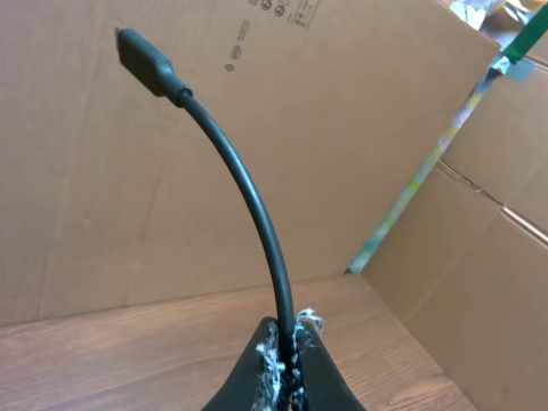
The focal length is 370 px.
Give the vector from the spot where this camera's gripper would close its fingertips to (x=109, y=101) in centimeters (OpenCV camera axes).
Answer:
(-22.7, -17.6, 41.8)

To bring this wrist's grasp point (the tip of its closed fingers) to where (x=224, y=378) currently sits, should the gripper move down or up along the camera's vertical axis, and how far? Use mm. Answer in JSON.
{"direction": "down", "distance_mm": 301}

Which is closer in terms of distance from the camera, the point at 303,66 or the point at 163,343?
the point at 303,66

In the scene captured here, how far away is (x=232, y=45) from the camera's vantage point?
547mm

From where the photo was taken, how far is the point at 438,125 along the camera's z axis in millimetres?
928

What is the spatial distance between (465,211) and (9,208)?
969mm

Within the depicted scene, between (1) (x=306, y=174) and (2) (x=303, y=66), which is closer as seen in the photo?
(2) (x=303, y=66)

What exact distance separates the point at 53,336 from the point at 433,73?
2.984ft

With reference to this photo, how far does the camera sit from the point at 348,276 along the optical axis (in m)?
1.178

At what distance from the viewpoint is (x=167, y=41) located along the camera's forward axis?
503 mm

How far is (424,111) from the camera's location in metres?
0.862

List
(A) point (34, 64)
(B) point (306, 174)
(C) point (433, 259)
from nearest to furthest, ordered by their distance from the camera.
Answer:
(A) point (34, 64), (B) point (306, 174), (C) point (433, 259)

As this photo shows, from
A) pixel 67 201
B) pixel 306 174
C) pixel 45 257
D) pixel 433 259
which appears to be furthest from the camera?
pixel 433 259

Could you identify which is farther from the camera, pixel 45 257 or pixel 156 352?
pixel 156 352

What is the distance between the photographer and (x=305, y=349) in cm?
7.4

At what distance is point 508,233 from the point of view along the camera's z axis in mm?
864

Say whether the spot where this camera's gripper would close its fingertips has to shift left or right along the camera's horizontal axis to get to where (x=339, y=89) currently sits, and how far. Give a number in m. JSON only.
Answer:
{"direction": "right", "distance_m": 0.121}

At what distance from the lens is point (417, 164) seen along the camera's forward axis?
99.3cm

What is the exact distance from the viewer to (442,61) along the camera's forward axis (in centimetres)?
78.3

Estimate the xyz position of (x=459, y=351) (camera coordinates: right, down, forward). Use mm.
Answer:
(492, 386, 952)

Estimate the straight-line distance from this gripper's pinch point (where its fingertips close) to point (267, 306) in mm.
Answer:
863

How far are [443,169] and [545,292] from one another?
15.18 inches

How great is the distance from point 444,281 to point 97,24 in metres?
0.964

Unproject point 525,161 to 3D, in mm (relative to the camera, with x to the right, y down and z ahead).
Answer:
(594, -104, 839)

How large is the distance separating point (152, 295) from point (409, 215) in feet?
2.416

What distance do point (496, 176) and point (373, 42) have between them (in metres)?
0.488

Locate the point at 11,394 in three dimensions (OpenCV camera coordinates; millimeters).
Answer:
(-390, 282, 568)
